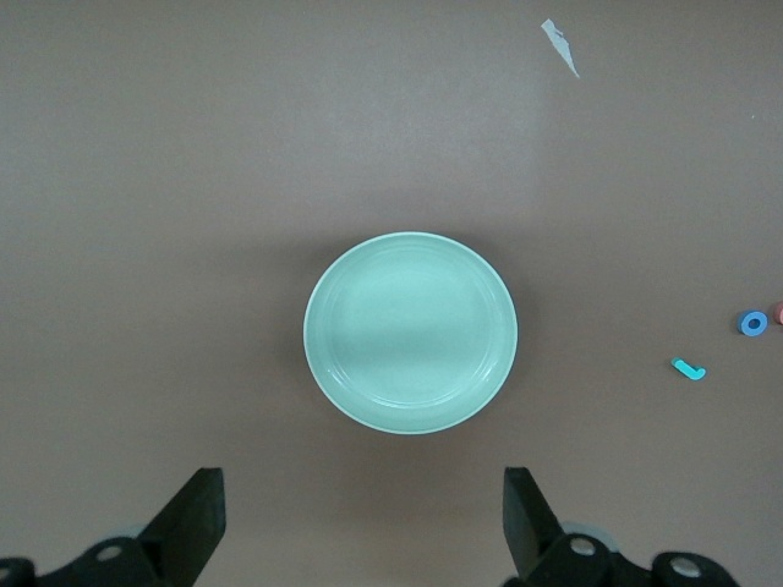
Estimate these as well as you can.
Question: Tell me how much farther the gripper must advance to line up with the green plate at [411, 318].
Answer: 29.5cm.

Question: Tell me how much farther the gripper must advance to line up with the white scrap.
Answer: 25.8cm.

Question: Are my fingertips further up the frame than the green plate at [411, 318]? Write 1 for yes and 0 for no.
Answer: 0.

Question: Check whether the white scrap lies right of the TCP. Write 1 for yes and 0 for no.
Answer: 1

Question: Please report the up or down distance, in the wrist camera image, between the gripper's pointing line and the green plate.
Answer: Up: 1.7cm.

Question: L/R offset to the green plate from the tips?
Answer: Right: 2.5cm.

